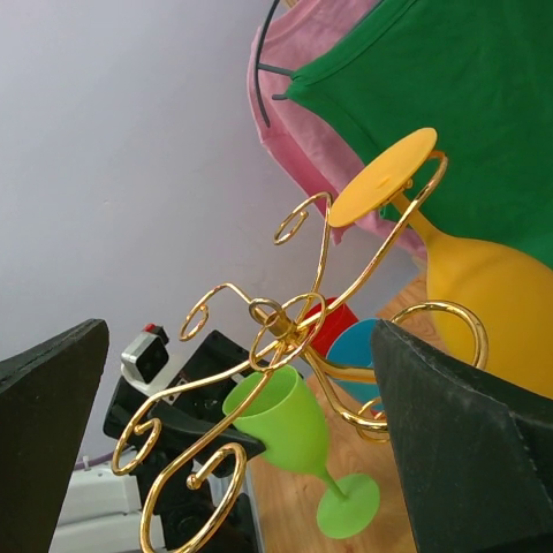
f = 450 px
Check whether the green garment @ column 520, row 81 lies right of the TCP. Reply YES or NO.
YES
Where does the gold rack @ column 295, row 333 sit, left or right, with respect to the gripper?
right
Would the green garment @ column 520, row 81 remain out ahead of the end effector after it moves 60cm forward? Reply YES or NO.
NO
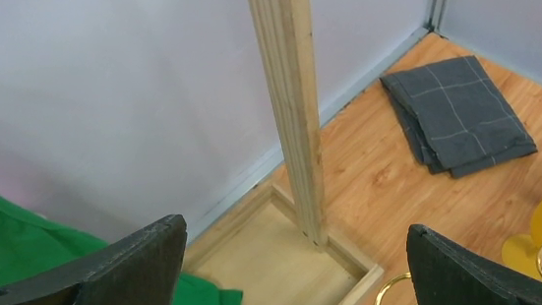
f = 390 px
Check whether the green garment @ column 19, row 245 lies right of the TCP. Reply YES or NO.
NO
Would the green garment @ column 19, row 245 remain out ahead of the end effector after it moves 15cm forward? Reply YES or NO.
NO
